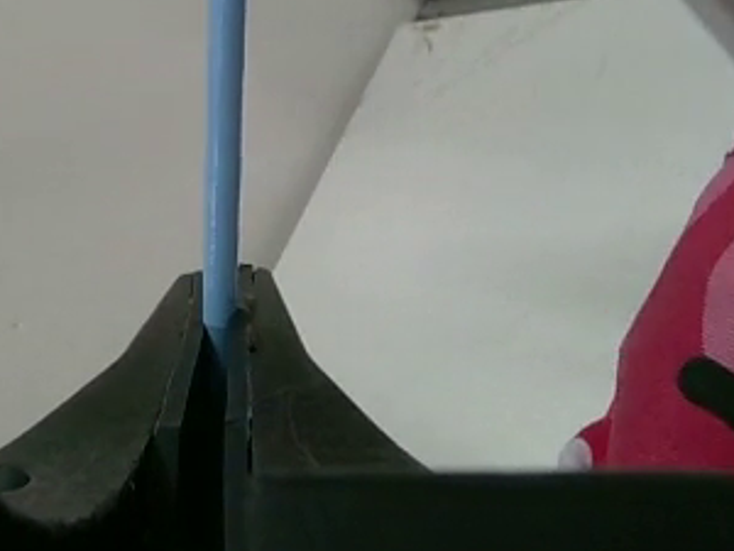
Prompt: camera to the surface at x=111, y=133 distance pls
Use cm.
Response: Approximately 81.1cm

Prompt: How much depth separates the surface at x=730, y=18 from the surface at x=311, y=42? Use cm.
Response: Approximately 51.8cm

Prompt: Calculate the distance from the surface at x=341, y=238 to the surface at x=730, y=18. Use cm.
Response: Approximately 49.6cm

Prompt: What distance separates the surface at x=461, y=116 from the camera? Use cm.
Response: Approximately 79.4cm

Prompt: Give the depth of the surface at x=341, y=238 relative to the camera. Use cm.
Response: Approximately 84.2cm

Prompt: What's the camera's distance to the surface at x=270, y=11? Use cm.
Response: Approximately 86.8cm

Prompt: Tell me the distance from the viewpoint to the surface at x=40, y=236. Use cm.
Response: Approximately 79.6cm

